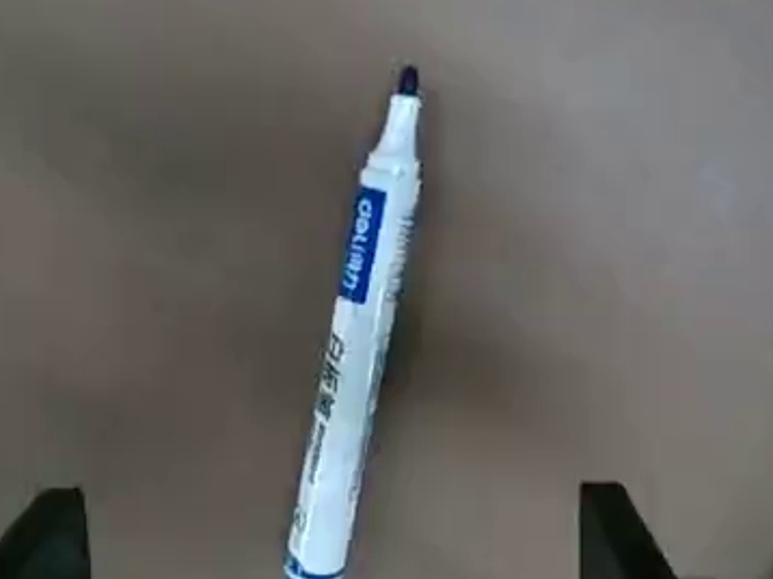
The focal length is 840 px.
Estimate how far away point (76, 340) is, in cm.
22.2
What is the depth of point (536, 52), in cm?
20.5
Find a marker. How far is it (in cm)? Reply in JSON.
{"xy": [387, 195], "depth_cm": 19.9}
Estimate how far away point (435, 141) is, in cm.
20.9
